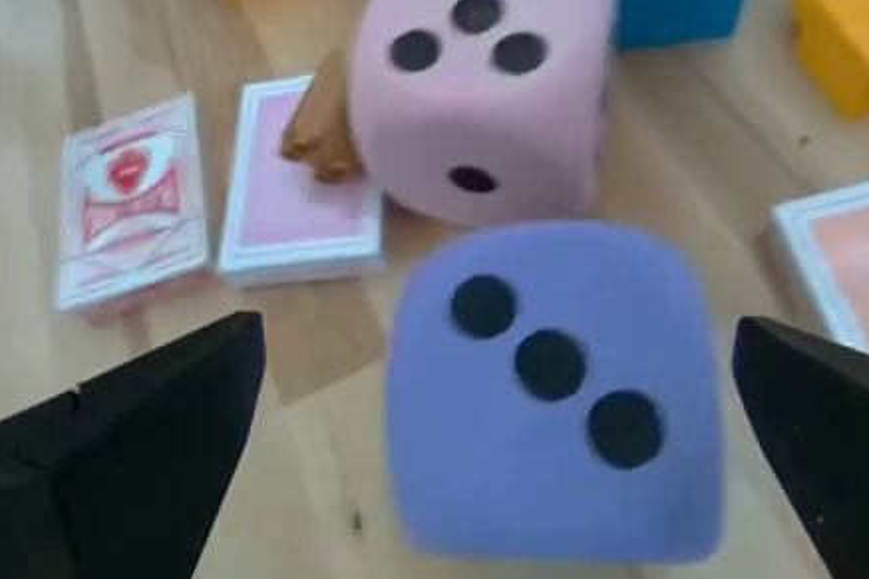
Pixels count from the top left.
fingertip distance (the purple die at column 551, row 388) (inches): 1.8
